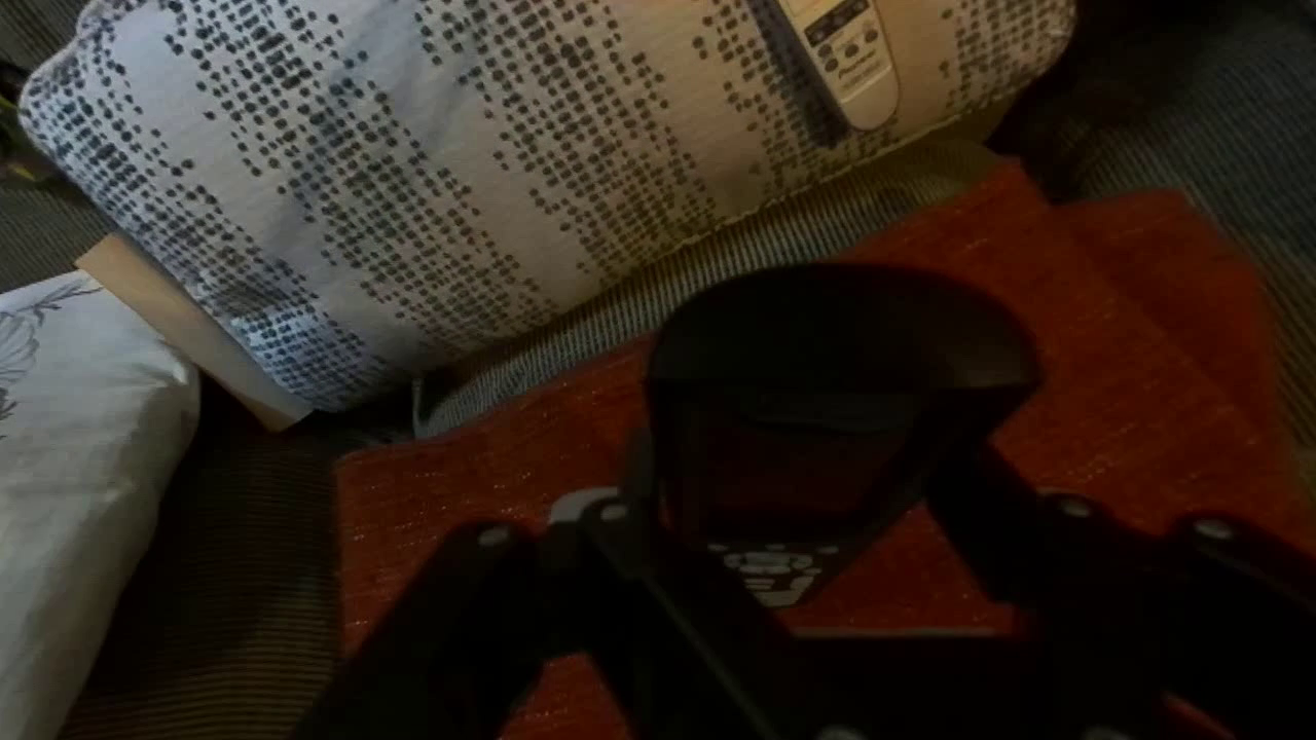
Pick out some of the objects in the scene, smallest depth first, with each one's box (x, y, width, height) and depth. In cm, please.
- red cloth: [337, 164, 979, 574]; 32.7 cm
- white remote control: [775, 0, 125, 130]; 38.1 cm
- white patterned pillow: [22, 0, 1052, 410]; 40.9 cm
- white floral pillow: [0, 272, 199, 468]; 48.3 cm
- brown cardboard piece: [75, 234, 238, 198]; 49.7 cm

